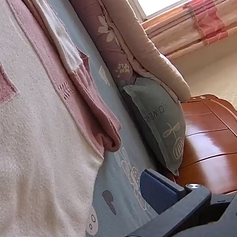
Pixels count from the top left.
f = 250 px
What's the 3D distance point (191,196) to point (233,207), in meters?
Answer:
That's roughly 0.017 meters.
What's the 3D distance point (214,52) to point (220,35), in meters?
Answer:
That's roughly 0.221 meters.
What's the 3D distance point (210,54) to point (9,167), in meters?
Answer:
That's roughly 2.871 meters.
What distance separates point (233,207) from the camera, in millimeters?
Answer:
I'd estimate 81 millimeters.
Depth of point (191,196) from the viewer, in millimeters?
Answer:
Roughly 91 millimeters from the viewpoint.
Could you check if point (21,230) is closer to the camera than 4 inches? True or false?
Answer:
False
